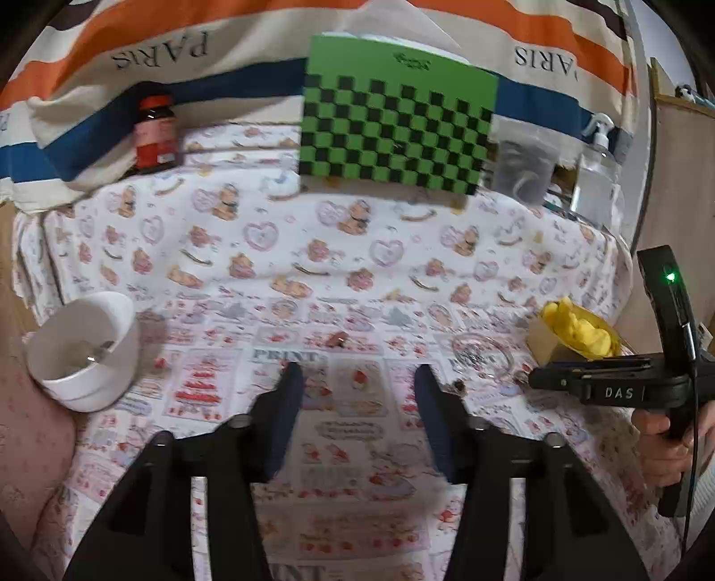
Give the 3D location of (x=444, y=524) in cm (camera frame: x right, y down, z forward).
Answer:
(5.2, 13.1, 11.3)

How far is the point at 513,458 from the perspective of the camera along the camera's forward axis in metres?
0.060

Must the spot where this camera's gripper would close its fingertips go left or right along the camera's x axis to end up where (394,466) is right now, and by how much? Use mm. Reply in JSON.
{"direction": "right", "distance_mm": 24}

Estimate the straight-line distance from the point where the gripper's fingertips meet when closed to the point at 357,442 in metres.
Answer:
0.067

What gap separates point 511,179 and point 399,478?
346 mm

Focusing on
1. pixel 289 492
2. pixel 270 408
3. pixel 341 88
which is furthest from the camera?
pixel 341 88

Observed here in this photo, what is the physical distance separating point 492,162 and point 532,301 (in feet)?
0.717

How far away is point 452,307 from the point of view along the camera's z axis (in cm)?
32.2

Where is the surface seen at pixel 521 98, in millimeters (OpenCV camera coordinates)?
(243, -293, 268)

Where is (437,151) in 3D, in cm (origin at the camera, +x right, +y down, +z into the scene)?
(7.4, -13.2, 21.4)

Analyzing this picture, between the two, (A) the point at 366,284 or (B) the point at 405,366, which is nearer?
(B) the point at 405,366

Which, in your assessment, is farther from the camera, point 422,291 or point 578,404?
point 422,291

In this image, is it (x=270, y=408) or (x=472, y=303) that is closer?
(x=270, y=408)

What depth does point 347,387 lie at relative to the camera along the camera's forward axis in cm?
20.2

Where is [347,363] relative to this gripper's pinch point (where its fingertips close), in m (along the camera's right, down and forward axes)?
(-0.006, 0.019, 0.094)

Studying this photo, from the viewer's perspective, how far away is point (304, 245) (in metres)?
0.273

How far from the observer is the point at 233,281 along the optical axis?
0.286 metres

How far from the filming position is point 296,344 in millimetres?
235

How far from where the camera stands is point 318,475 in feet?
0.451

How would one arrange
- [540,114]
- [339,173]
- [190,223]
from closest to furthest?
[339,173] → [190,223] → [540,114]

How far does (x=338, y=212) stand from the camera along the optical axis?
0.848 feet

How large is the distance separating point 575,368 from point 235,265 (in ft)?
1.109

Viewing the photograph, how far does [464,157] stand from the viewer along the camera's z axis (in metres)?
0.218

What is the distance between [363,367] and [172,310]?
22.0 centimetres

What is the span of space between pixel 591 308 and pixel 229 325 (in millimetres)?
536

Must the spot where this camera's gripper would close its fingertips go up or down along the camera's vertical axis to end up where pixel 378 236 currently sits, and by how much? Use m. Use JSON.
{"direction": "up", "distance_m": 0.099}

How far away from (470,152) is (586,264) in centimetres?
29.5
